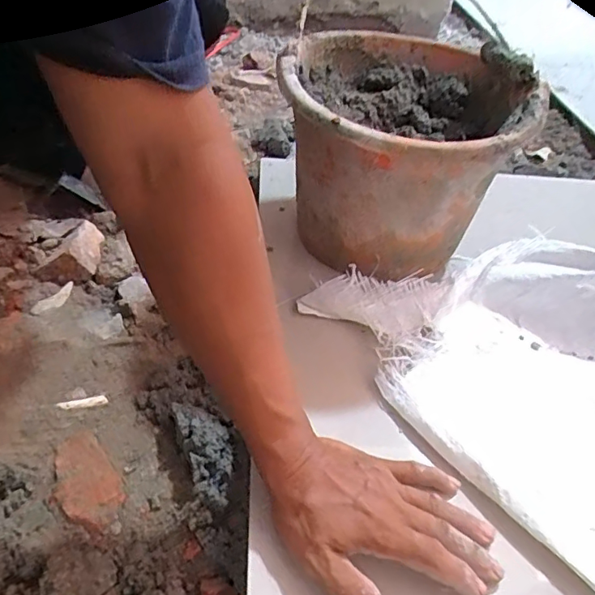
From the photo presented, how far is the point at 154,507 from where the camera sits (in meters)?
0.416

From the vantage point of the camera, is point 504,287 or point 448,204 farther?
point 504,287

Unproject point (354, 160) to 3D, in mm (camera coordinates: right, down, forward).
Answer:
(49, -116, 448)

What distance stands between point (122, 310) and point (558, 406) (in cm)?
44.0

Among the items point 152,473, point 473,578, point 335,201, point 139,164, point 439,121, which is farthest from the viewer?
point 439,121

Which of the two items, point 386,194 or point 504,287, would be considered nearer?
point 386,194

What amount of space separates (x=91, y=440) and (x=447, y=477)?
296mm

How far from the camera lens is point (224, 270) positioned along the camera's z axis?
30.0cm

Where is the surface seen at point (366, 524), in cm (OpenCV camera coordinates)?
(4.4, 14.3, 33.2)

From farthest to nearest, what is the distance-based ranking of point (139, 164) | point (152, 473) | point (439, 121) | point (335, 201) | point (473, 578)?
point (439, 121)
point (335, 201)
point (152, 473)
point (473, 578)
point (139, 164)

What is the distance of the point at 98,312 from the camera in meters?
0.579

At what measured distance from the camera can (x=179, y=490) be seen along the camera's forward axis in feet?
1.410

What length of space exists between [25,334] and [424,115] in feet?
1.580

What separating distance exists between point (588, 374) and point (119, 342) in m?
0.460

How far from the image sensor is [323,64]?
591 millimetres

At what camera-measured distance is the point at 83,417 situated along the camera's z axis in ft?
1.550

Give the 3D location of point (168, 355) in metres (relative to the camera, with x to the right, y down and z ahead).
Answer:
(-0.133, 0.060, 0.540)

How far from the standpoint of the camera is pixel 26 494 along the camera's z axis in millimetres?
420

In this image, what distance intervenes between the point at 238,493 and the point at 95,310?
28.1cm

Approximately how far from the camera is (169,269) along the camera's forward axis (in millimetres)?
308

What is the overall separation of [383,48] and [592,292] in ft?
1.187

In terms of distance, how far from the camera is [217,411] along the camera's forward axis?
1.530 feet

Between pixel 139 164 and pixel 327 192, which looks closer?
pixel 139 164
